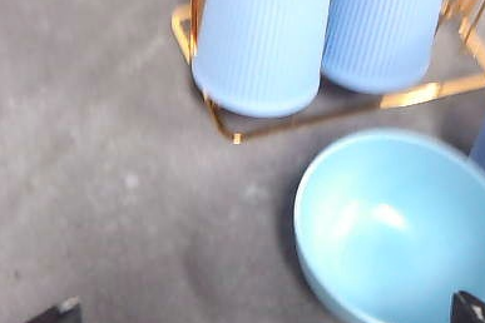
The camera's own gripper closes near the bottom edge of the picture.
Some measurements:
Question: how far r the fingers from the bowl seen at (402,232)
Answer in a sentence.
Answer: That's about 236 mm.

